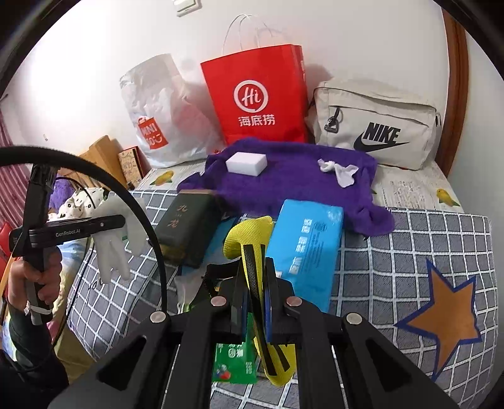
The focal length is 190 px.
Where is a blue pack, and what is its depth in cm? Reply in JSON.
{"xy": [302, 249], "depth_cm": 22.0}
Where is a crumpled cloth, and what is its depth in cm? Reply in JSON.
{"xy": [338, 171], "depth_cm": 36.3}
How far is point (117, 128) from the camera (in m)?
0.721
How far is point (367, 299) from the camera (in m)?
0.204
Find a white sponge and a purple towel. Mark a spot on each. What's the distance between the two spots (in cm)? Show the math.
White sponge: pixel (246, 164), depth ≈ 41.6 cm
Purple towel: pixel (295, 182), depth ≈ 38.6 cm
Offset across the image ≈ 11.3 cm
Depth offset = 41.6 - 38.6 = 3.0 cm
Distance = √(offset across the image² + depth offset²) = √(11.3² + 3.0²) = 11.7 cm
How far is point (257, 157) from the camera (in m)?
0.421
